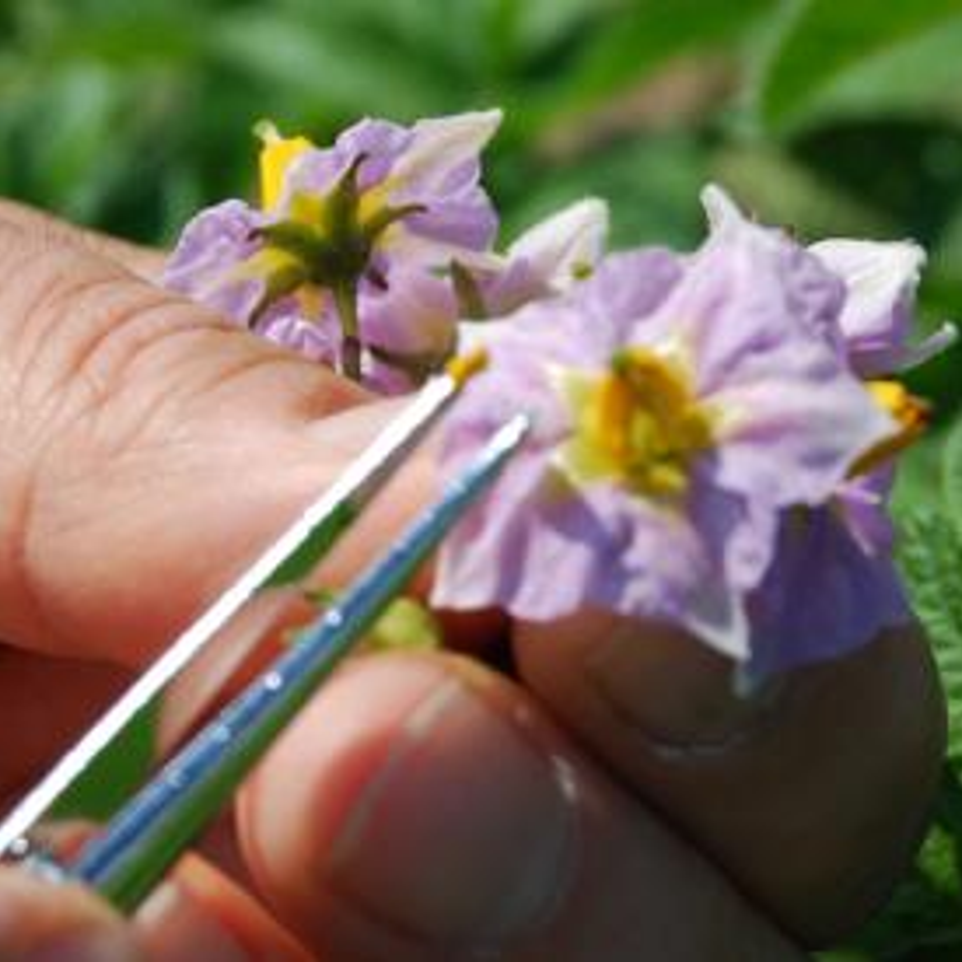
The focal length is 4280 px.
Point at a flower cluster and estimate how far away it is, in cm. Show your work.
Position in the image: (606, 379)
Opposite edges: (229, 204), (886, 533)
Size in the image = sqrt((886 - 229)^2 + (533 - 204)^2) = 735 px
Actual size: about 4.4 cm
Distance from the camera = focal length * actual size / size in the image = 4280 * 4.4 / 735 = 25.6 cm
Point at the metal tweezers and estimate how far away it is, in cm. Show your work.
Position in the image: (218, 655)
Opposite edges: (50, 872), (519, 418)
Size in the image = sqrt((519 - 50)^2 + (872 - 418)^2) = 653 px
Actual size: about 3.8 cm
Distance from the camera = focal length * actual size / size in the image = 4280 * 3.8 / 653 = 24.9 cm
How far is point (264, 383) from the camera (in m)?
0.279
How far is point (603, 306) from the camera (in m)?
0.259
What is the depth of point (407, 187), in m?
0.289
